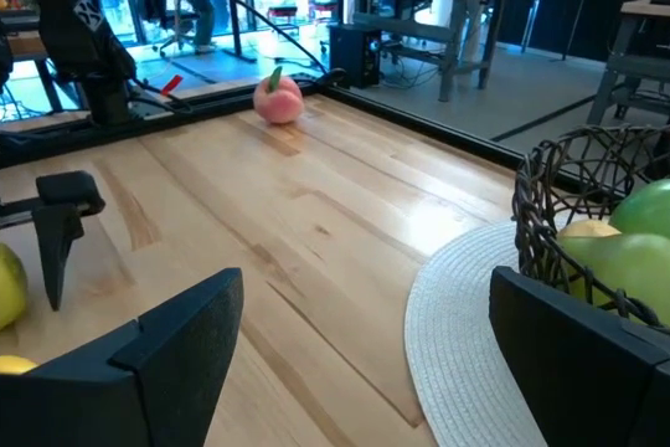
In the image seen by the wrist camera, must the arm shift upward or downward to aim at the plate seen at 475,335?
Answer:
down
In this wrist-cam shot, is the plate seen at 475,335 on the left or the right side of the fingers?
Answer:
right
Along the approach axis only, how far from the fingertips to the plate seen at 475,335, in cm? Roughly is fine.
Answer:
16 centimeters
